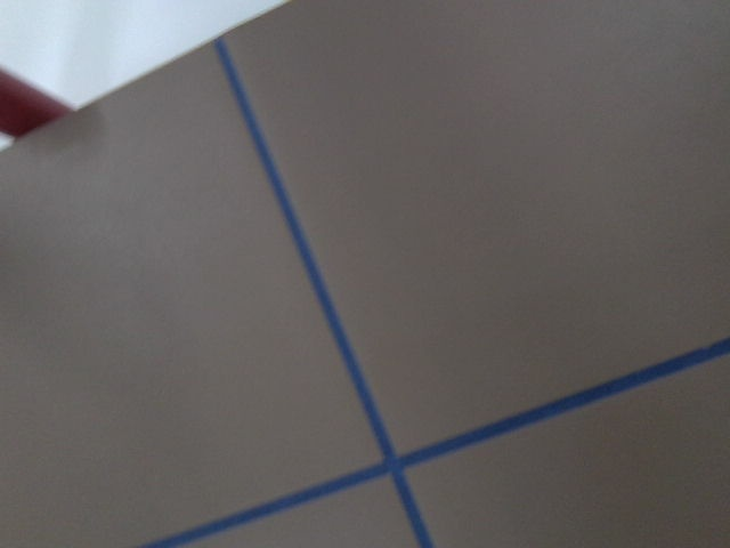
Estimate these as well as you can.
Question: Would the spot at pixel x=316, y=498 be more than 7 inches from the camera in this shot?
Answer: yes

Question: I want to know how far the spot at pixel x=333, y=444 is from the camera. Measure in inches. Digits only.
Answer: 15.7

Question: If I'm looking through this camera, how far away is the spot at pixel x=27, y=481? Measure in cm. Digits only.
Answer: 44.8

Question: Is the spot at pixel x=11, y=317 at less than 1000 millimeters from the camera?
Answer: yes

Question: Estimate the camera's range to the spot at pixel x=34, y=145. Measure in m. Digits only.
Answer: 0.494

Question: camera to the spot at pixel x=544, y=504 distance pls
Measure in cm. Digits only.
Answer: 36.3

